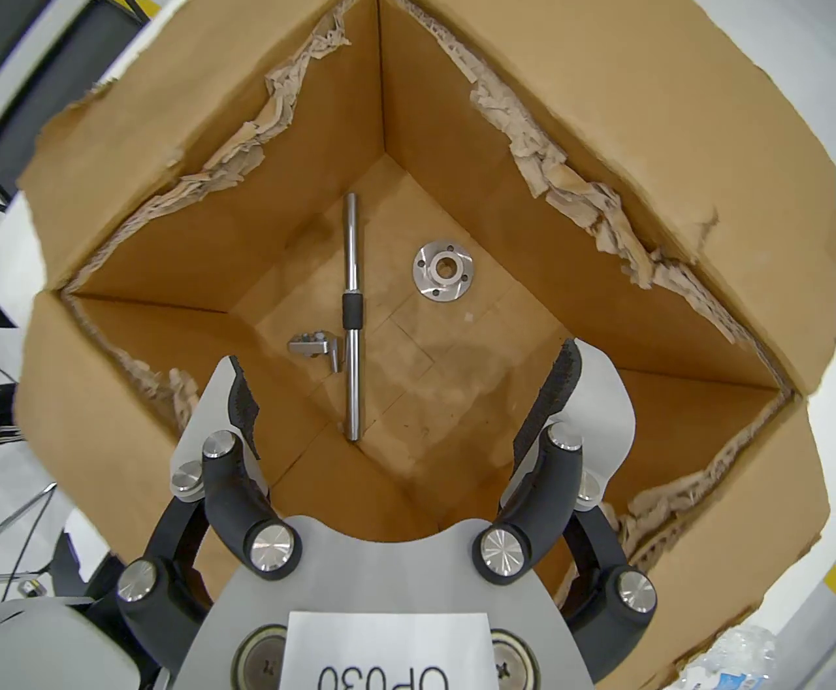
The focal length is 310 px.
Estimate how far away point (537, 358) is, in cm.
30.0
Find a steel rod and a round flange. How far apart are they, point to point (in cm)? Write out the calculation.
Steel rod: pixel (354, 315), depth ≈ 28.6 cm
Round flange: pixel (443, 270), depth ≈ 29.6 cm
Offset across the image ≈ 9.4 cm
Depth offset = 29.6 - 28.6 = 1.0 cm
Straight-line distance = sqrt(offset across the image^2 + depth offset^2) = sqrt(9.4^2 + 1.0^2) = 9.5 cm
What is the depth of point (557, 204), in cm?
17.2
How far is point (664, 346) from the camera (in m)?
0.195
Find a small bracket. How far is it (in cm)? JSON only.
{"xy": [315, 346], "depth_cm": 28.4}
